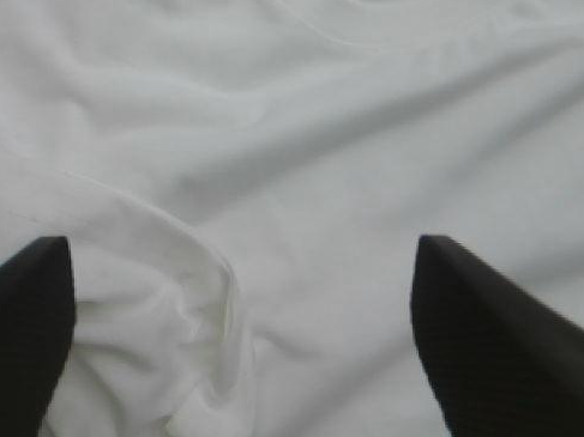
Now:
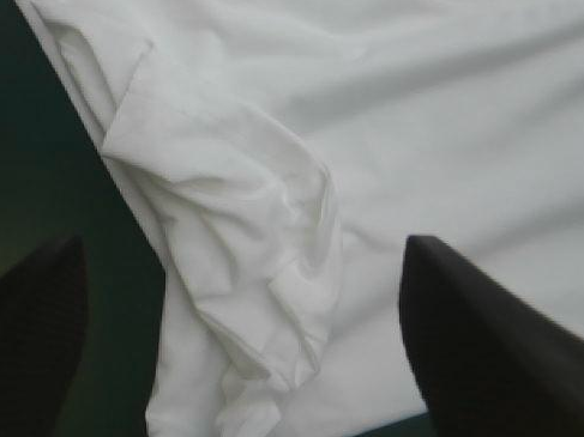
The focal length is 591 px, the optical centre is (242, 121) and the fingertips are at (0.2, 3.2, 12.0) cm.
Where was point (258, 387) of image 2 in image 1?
out of view
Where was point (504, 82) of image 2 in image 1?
[426, 133]
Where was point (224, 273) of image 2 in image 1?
[108, 419]
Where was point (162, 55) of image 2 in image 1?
[4, 142]
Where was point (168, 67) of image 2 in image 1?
[11, 159]
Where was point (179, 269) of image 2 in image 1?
[51, 425]
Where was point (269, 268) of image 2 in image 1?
[165, 403]
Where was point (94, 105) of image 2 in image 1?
out of view
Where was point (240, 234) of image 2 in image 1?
[122, 368]
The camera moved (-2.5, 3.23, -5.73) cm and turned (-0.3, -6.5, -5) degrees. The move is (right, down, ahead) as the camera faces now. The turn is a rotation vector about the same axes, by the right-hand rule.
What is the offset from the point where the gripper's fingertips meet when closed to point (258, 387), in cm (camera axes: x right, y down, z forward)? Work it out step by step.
Same point in image 1: out of view, so can't triangulate
Depth ≈ 30.0 cm
Right of the camera = (x - centre x) · depth / focal length = (258 - 242) · 30.0 / 591 = 0.8 cm
Down from the camera = (y - centre y) · depth / focal length = (387 - 121) · 30.0 / 591 = 13.5 cm
From the fingertips = (right, down, depth) - fingertips = (0.8, 13.5, 30.0) - (0.2, 3.2, 12.0) = (0.6, 10.3, 18.0) cm
Between the fingers? no
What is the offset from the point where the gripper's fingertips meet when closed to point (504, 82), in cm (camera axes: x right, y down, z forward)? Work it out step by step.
Same point in image 1: (426, 133)
Lens distortion: small
Without the rotation = (426, 133) rotated by (0.3, 6.5, 5) degrees = (501, 150)
Shift in y = 150 - 82 = 68 px
Pixels from centre = 150 - 121 = 29 px
Depth = (focal length · move down - pixels from centre · move ahead) / shift = (591 · 3.23 - 29 · (-5.73)) / 68 = (1908.93 - (-166.17)) / 68 = 2075.1 / 68 = 30.5 cm
Right of the camera ≈ 13.4 cm
Down from the camera ≈ -2.0 cm
From the fingertips = (right, down, depth) - fingertips = (13.4, -2.0, 30.5) - (0.2, 3.2, 12.0) = (13.2, -5.2, 18.5) cm
Between the fingers? no
